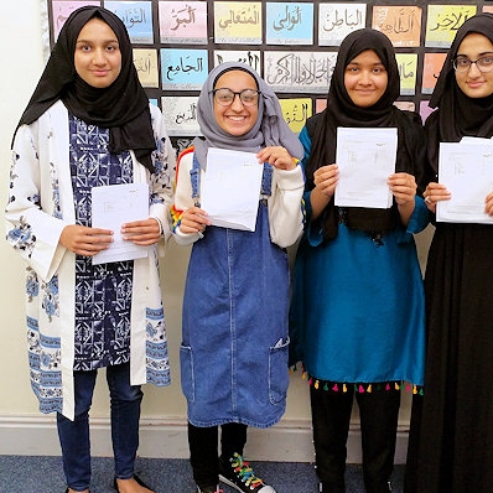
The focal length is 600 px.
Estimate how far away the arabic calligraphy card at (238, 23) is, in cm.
193.1
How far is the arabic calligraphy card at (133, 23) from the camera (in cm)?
191.9
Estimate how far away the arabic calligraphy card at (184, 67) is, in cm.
196.2
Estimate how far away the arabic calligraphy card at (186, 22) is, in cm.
192.6
